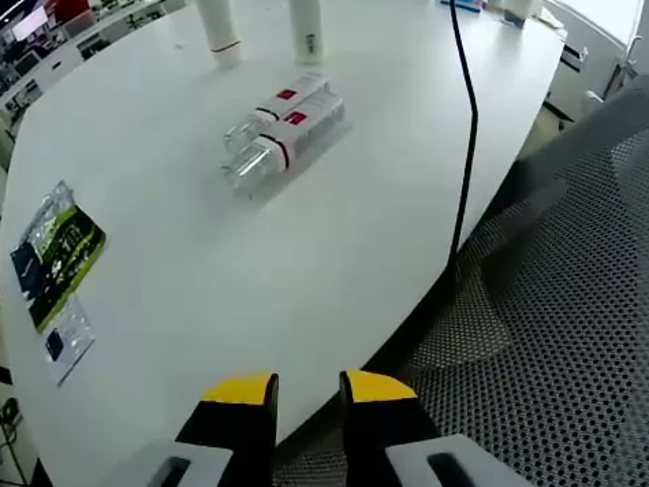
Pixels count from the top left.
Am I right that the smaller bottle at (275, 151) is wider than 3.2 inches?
no
